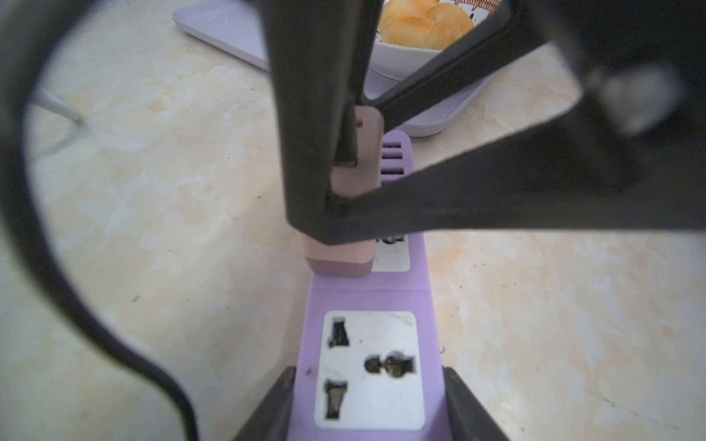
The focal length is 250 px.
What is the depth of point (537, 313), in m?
0.12
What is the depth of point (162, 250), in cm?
12.9
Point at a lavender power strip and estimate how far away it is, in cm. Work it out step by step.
Location: (386, 291)
Edges: (302, 337), (437, 337)
Span in pixels = 437 - 302 = 135 px
Physical span: about 4.5 cm
Distance = focal length * physical span / span in pixels = 250 * 4.5 / 135 = 8.3 cm
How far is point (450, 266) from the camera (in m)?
0.13
